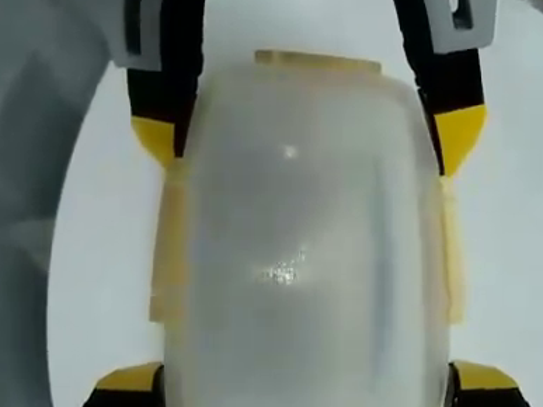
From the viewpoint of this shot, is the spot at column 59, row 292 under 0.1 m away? no
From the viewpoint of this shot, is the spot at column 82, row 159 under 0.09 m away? no
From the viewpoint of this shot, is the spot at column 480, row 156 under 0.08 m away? no
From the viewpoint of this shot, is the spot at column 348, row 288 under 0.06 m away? no
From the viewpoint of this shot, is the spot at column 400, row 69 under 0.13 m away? no
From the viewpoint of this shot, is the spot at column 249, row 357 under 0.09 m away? no
